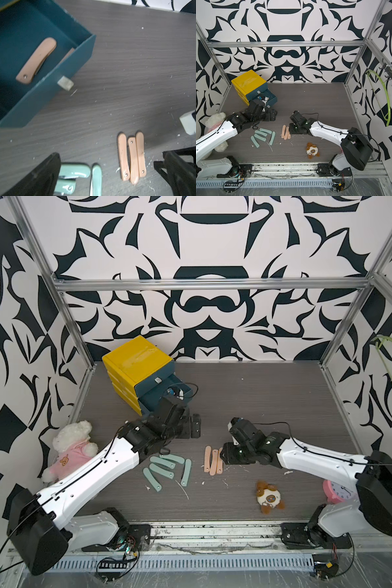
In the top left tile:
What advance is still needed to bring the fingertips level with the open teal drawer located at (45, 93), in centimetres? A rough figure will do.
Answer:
10
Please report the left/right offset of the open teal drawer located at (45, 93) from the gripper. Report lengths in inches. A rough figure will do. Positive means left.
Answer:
+4
